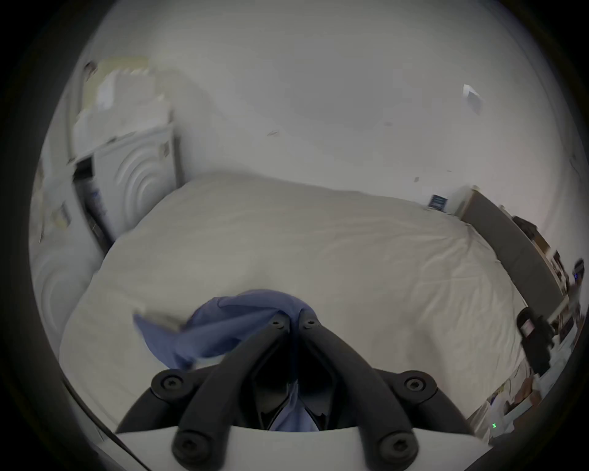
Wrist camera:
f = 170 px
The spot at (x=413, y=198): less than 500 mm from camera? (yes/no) No
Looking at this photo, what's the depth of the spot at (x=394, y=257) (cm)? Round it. 57 cm, roughly.
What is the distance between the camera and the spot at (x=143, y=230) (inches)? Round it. Estimated at 19 in.
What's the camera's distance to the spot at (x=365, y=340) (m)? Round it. 0.34 m.
